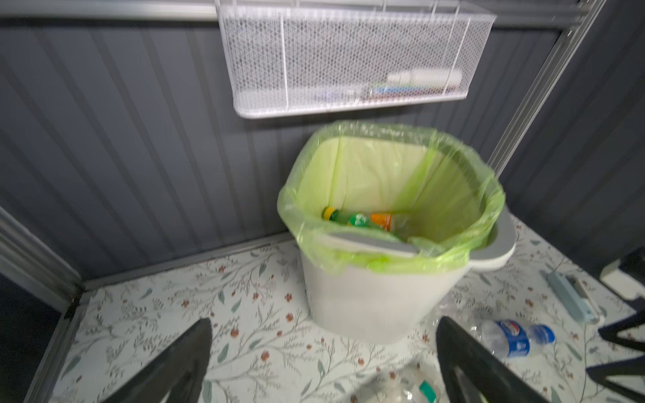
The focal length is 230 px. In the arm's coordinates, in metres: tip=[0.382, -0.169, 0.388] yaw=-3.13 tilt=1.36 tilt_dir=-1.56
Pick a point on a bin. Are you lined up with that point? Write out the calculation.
Bin: pixel (377, 280)
Going straight down, the gripper lands: below the image
Error right in the image: about 0.069 m
Error up in the image: about 0.112 m
Image right, in the arm's axes = (cos(yaw), sin(yaw)) = (cos(-3.13), sin(-3.13)) = (-1.000, -0.012)
Image up, in the arm's axes = (-sin(yaw), cos(yaw)) = (0.012, -1.000)
Move = error right * image right + error up * image up = 0.069 * (-1.000, -0.012) + 0.112 * (0.012, -1.000) = (-0.068, -0.113) m
Target = tip + move = (0.382, -0.169) + (-0.068, -0.113) = (0.314, -0.282) m
Distance to move = sqrt((-0.068)^2 + (-0.113)^2) = 0.132 m
Lined up (within 0.02 m)? 0.132 >= 0.02, so no
